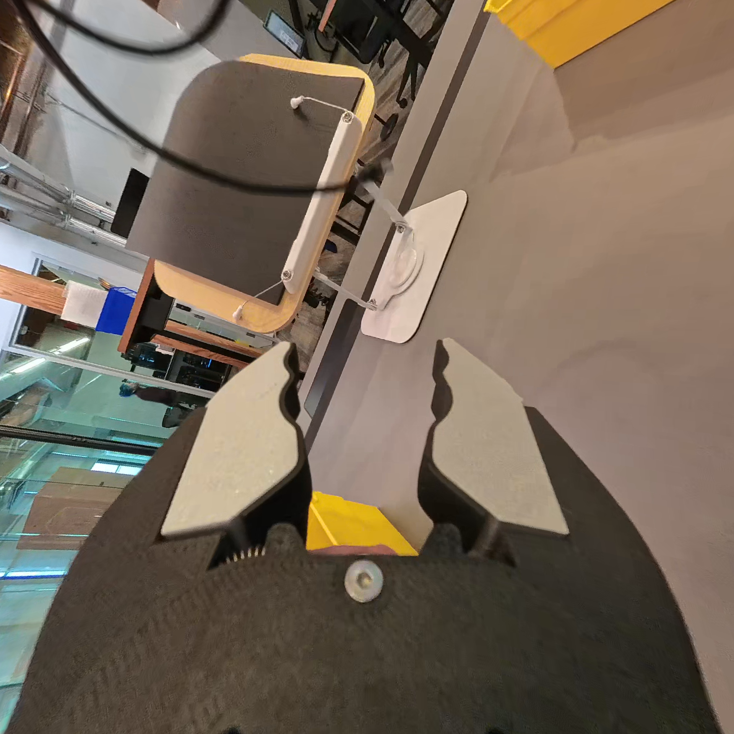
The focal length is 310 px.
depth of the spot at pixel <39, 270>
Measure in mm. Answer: 3083
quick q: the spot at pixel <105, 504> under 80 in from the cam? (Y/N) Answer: N
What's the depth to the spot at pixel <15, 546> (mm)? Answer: 4330
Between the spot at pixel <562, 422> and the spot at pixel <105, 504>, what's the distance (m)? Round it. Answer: 3.95
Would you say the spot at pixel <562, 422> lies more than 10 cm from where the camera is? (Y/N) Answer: Y
